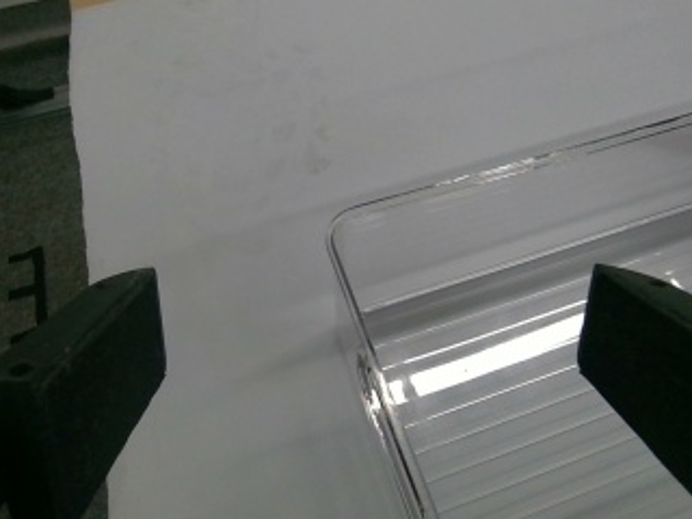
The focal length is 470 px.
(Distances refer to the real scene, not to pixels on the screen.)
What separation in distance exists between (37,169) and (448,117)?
3.565ft

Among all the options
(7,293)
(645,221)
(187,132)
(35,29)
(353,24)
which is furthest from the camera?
(35,29)

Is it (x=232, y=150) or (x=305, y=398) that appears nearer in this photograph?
(x=305, y=398)

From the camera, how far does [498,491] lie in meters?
0.172

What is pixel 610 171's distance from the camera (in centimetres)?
24.2

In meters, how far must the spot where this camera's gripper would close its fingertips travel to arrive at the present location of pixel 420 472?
0.096

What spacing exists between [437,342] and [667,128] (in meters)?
0.179

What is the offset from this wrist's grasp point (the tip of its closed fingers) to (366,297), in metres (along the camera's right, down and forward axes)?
(0.005, 0.009, 0.095)

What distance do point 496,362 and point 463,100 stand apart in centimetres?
15.0

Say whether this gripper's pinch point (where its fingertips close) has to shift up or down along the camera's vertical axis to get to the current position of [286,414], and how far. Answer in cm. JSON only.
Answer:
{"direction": "down", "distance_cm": 5.4}

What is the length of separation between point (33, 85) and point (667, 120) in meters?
1.329

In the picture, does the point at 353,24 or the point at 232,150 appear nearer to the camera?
the point at 232,150

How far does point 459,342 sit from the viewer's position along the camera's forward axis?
199 millimetres

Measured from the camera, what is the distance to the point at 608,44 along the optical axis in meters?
0.290

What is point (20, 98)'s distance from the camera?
3.543 ft

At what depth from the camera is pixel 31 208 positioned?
0.980 metres

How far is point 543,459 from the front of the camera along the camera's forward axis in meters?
0.177

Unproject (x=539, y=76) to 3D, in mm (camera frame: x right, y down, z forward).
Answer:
(111, -106, 276)

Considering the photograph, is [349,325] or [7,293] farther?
[7,293]

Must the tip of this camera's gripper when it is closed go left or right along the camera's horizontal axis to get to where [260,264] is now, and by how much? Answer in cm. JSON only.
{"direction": "left", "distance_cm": 4.4}

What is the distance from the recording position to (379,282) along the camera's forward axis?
212mm

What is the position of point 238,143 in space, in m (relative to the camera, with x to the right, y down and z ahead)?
(-0.058, -0.062, 0.251)

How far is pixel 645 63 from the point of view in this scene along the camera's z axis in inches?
11.07

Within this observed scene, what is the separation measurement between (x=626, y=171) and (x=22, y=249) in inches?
42.00

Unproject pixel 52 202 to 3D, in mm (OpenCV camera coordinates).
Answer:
(-639, -125, 986)

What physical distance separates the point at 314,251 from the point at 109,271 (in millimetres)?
97

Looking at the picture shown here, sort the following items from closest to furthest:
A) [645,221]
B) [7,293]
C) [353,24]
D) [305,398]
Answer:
[305,398], [645,221], [353,24], [7,293]
